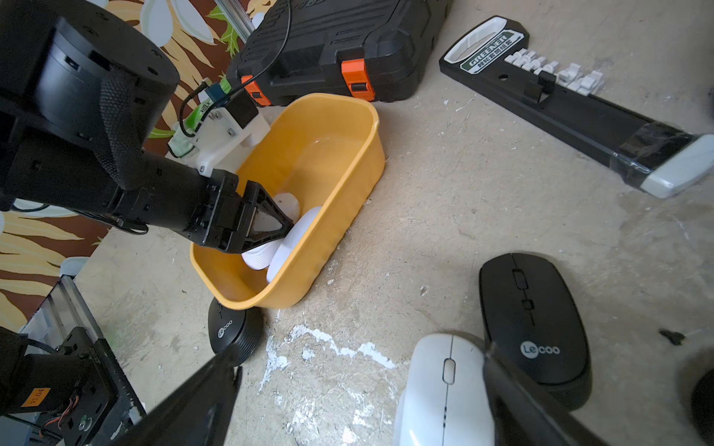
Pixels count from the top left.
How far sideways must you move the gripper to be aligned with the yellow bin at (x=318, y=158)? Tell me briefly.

It's 0.056 m to the left.

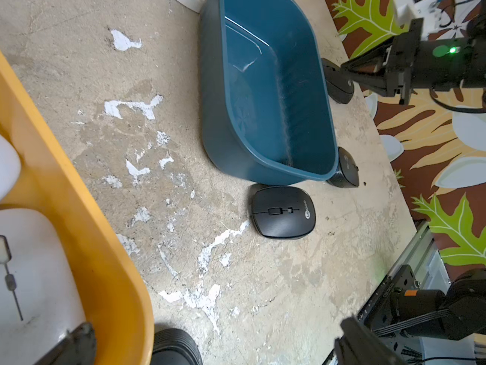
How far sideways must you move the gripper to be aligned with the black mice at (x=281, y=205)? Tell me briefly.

It's 0.066 m to the right.

